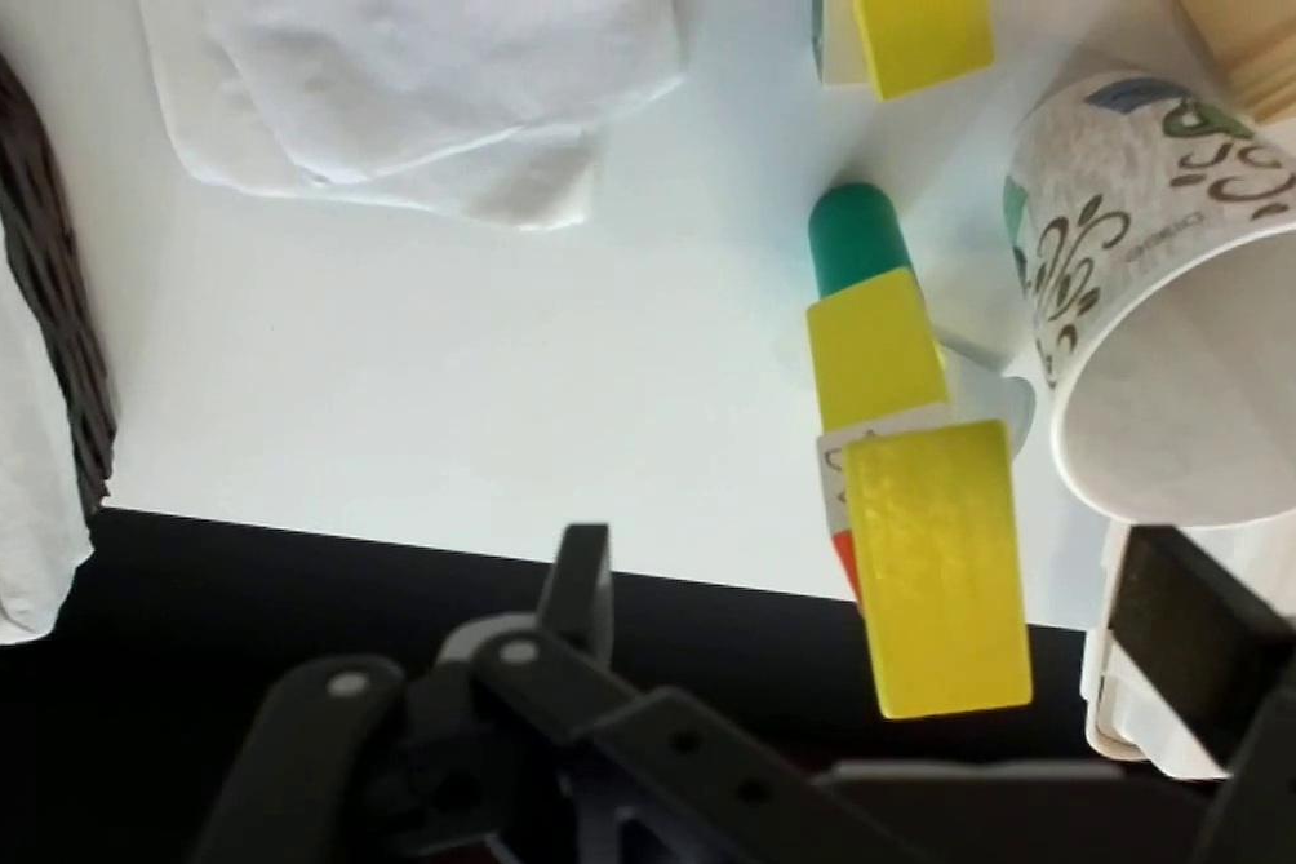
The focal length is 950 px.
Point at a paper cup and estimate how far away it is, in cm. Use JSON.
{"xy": [1257, 362], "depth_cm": 25.7}
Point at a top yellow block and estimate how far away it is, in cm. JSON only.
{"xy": [941, 575], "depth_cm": 17.8}
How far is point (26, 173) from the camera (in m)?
0.269
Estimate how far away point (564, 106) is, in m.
0.278
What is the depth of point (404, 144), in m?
0.286
